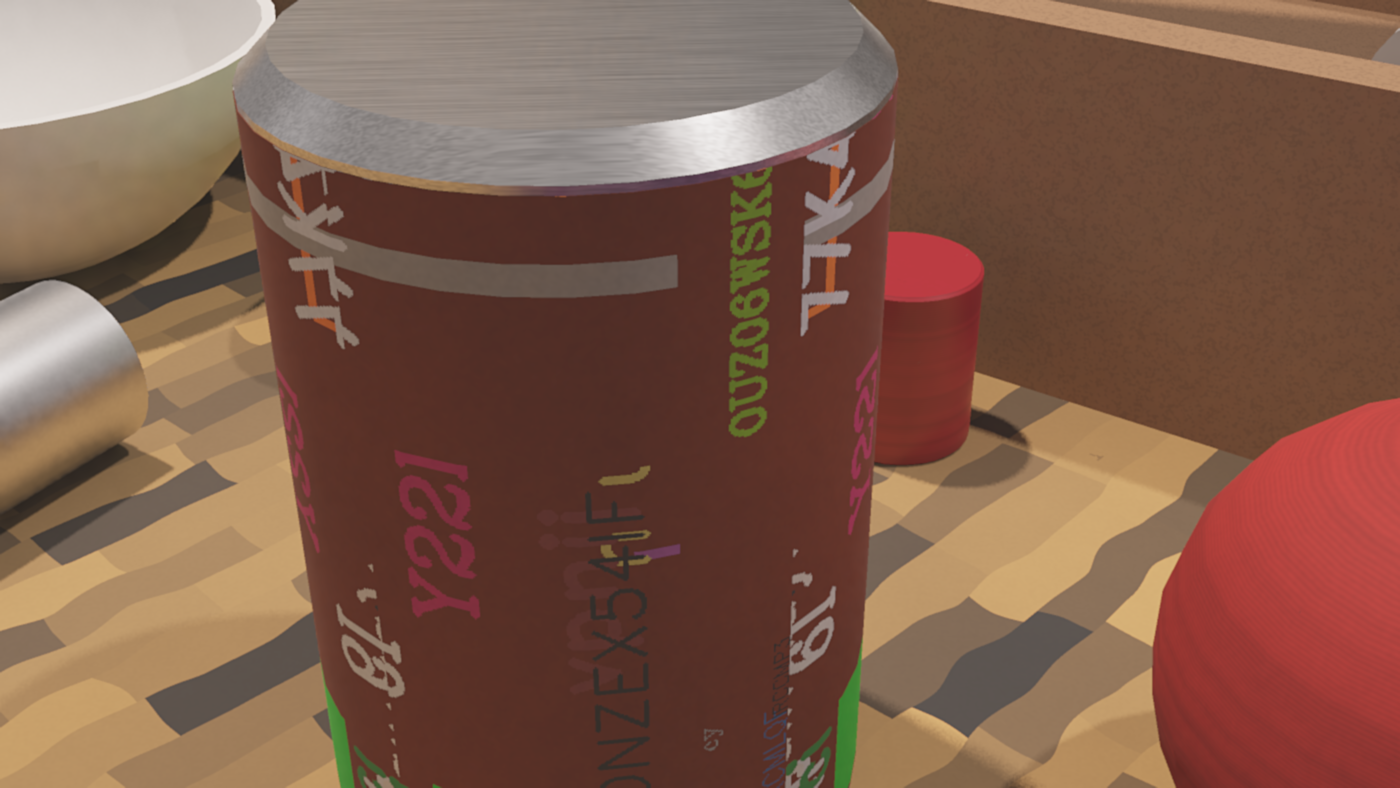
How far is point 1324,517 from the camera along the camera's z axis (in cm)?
18.3

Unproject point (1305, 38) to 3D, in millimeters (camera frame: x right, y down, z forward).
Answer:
(191, -112, 512)

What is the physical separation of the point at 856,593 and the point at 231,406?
0.165 m

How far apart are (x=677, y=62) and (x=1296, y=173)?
0.495ft

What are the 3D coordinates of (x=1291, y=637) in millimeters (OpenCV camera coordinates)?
(65, 27, 179)

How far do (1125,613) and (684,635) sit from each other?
111mm

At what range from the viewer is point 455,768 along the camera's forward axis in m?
0.193

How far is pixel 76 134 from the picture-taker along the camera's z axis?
1.076 feet

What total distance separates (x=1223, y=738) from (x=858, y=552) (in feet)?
0.156

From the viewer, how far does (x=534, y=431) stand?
16.6cm

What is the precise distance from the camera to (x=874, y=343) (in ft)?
0.620

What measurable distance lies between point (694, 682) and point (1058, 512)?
4.91 inches

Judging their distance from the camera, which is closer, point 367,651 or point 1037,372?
point 367,651

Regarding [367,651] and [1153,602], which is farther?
[1153,602]

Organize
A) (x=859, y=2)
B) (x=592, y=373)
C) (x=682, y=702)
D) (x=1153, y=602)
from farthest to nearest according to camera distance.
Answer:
(x=859, y=2), (x=1153, y=602), (x=682, y=702), (x=592, y=373)

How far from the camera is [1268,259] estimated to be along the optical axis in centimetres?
28.8

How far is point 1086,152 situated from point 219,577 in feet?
0.565

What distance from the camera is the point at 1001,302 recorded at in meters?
0.325

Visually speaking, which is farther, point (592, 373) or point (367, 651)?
point (367, 651)

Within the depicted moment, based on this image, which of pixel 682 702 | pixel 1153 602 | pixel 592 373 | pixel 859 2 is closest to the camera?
pixel 592 373

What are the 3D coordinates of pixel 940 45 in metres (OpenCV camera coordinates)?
(0.046, -0.066, 0.308)

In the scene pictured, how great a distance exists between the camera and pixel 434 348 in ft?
0.534

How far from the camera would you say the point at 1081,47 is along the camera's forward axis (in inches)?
11.49
